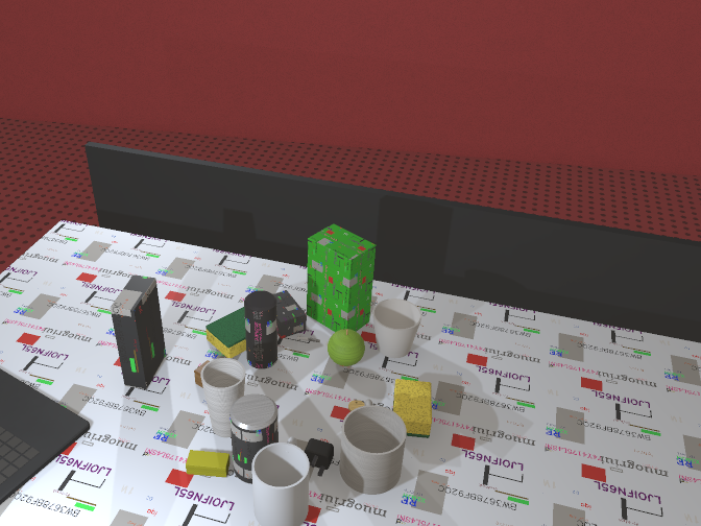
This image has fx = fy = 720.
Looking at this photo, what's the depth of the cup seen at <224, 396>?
102.4 cm
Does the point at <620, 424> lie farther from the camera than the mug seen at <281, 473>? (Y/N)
Y
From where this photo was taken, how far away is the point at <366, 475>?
99.5 cm
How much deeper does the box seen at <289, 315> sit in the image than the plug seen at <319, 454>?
23.9 cm
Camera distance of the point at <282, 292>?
132.3 cm
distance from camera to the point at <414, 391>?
113.9 cm
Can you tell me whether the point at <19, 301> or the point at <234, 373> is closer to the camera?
the point at <234, 373>
